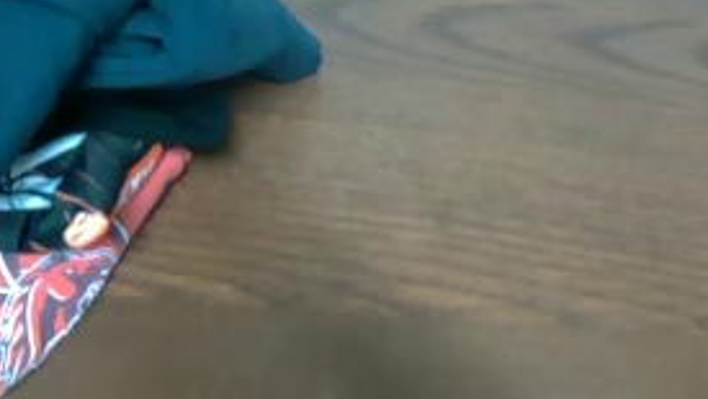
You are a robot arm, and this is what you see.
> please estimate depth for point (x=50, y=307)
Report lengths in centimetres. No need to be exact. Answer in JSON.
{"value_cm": 43}
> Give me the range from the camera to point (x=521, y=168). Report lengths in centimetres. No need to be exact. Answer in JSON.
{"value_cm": 53}
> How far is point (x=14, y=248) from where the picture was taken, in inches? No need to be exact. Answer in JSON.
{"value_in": 16}
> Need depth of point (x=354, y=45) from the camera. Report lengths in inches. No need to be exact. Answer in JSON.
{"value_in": 23}
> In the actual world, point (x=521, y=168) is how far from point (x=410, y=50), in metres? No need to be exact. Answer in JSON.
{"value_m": 0.13}
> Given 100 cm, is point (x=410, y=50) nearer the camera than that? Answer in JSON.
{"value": true}
